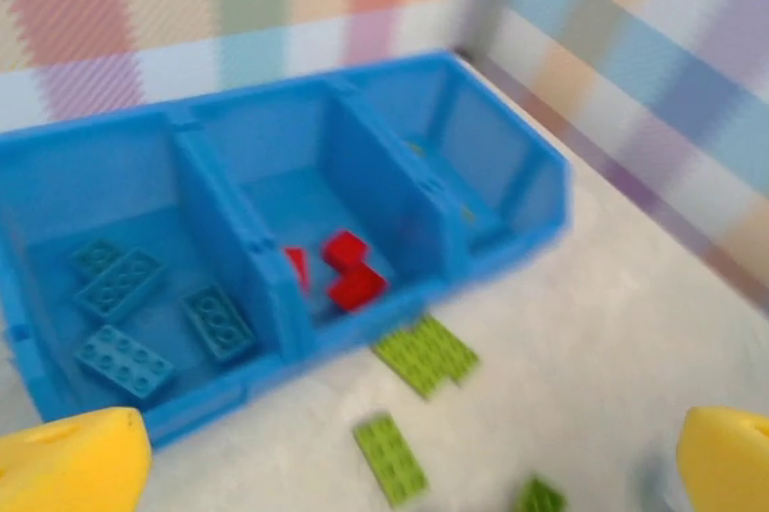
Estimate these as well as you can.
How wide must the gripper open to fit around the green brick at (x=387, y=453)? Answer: The width of the green brick at (x=387, y=453) is 3.2 centimeters.
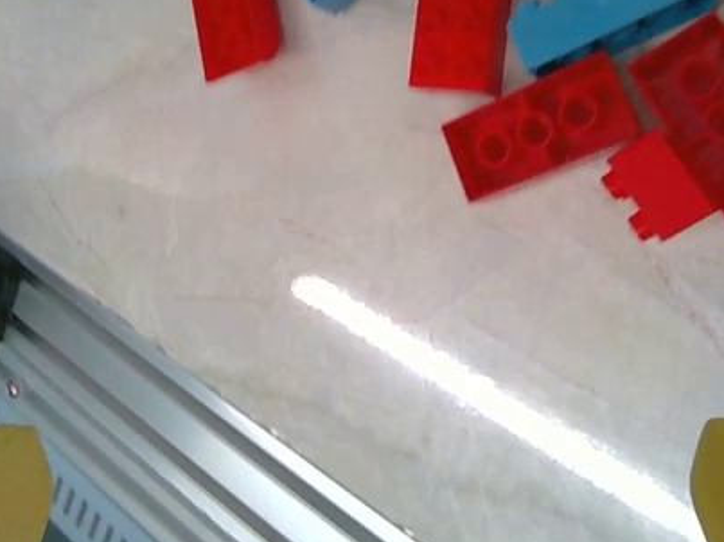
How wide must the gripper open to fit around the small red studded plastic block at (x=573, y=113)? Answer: The width of the small red studded plastic block at (x=573, y=113) is 3.1 centimeters.
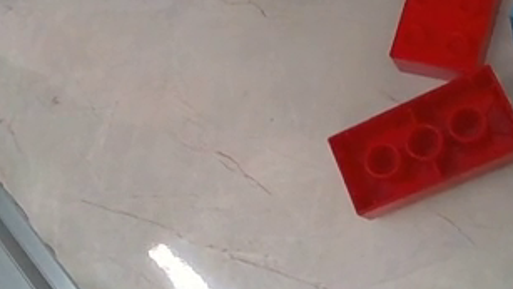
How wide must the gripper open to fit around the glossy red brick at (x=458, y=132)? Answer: The width of the glossy red brick at (x=458, y=132) is 3.4 centimeters.
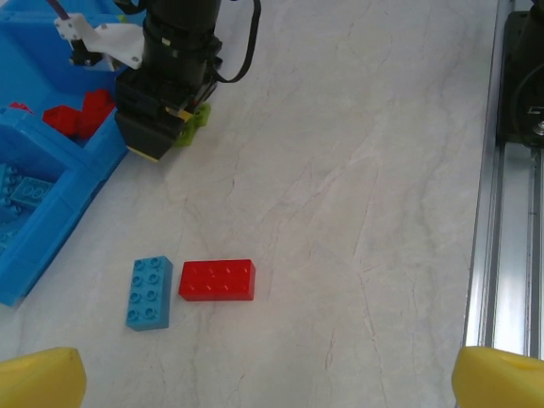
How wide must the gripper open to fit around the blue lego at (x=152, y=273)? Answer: The width of the blue lego at (x=152, y=273) is 3.4 centimeters.
